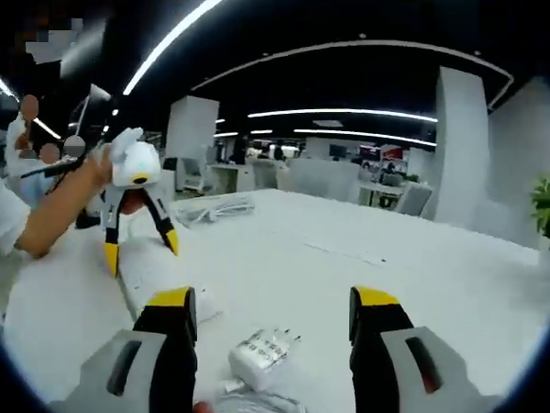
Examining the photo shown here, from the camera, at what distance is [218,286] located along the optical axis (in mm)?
236

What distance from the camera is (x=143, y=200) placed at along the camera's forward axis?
0.269 metres

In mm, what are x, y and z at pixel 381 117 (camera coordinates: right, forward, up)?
(2740, 4042, 2270)

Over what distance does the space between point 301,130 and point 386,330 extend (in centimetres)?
522.0

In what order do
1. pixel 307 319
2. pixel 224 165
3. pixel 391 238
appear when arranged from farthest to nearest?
pixel 224 165 > pixel 391 238 > pixel 307 319

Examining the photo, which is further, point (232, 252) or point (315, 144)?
point (315, 144)

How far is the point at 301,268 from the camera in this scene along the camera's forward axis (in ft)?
0.995

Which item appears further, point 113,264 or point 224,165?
point 224,165

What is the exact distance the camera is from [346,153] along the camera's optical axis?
15.335 feet

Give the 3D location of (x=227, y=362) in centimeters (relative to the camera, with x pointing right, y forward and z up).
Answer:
(-4.0, 12.3, -13.3)

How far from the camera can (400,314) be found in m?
0.064

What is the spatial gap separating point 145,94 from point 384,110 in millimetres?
5790

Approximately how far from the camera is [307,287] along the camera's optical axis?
251 mm

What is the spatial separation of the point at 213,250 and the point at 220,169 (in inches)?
129.52

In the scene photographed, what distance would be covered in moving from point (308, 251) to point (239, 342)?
0.244m

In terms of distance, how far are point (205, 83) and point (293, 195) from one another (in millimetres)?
4030

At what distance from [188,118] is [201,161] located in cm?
168.9

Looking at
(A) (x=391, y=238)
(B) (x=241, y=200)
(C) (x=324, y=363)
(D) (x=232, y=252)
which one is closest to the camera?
(C) (x=324, y=363)

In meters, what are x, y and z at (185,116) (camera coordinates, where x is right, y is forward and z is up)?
(-2.090, 3.845, 2.128)

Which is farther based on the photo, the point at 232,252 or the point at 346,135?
the point at 346,135

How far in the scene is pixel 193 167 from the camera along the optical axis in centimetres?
314.7

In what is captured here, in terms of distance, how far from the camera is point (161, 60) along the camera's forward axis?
2.360m

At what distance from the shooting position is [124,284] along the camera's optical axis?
181 millimetres
